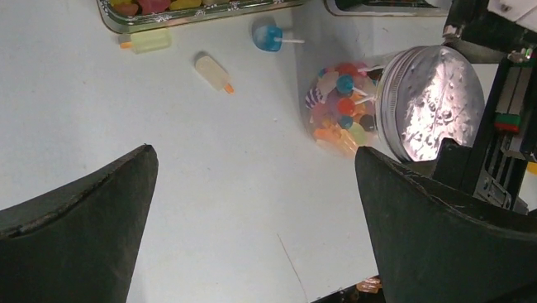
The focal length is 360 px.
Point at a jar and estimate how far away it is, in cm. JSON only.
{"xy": [393, 102], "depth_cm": 21.9}
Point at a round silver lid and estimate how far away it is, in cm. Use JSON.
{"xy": [430, 104], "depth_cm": 23.1}
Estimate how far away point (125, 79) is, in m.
0.247
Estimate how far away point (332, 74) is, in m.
0.288
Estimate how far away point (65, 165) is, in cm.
23.3
